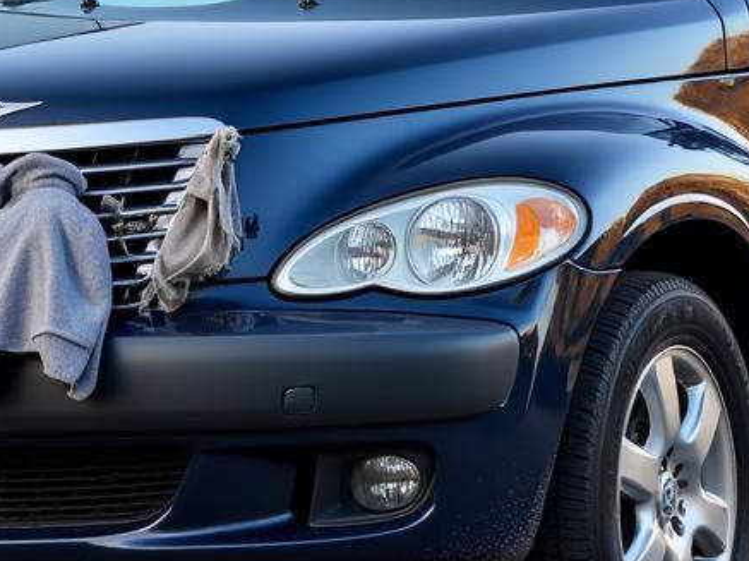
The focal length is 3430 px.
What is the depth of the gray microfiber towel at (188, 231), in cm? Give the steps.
Opposite edges: (238, 132), (158, 309)
Physical size ≈ 32.6 cm
Size in pixels = √((238 − 158)² + (309 − 132)²) = 194 px
Depth = focal length × physical size / size in pixels = 3430 × 32.6 / 194 = 576.4 cm
